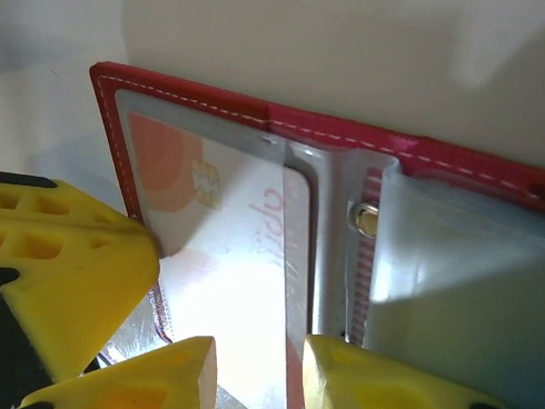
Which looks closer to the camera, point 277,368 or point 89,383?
point 89,383

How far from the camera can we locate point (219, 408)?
0.575ft

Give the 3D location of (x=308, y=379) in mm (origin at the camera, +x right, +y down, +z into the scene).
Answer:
(7, 35, 87)

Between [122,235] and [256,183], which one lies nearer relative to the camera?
[256,183]

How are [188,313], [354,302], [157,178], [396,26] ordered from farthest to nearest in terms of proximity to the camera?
[188,313], [157,178], [354,302], [396,26]

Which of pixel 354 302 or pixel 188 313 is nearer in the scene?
pixel 354 302

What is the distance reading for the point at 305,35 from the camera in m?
0.070

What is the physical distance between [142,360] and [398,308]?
4.5 cm

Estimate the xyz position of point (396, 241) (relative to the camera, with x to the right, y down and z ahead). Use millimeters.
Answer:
(19, 6, 69)

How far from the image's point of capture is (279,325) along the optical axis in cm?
10.2

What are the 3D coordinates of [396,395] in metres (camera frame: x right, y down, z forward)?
(0.020, 0.031, 0.072)

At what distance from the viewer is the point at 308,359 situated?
86 mm

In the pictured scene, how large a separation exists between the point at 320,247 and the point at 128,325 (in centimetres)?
15.4

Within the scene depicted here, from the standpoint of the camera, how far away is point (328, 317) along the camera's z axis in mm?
89

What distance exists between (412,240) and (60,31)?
0.381 ft

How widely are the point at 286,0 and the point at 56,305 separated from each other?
81mm

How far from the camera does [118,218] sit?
122mm

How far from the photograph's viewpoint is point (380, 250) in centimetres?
7.2

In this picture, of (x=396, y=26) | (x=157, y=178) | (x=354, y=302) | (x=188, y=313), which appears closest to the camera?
(x=396, y=26)

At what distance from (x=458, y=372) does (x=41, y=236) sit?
0.097 m

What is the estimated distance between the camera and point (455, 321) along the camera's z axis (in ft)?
0.225

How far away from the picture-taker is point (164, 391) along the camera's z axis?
69mm
